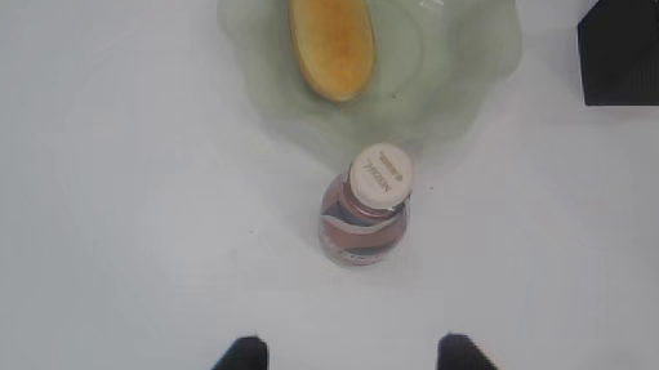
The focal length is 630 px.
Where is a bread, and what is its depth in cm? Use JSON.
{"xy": [333, 36], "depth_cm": 44.1}
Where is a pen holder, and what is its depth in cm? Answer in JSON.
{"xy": [633, 65], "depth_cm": 44.4}
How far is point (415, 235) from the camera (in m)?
0.479
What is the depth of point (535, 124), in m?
0.505
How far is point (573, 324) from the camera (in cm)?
47.3
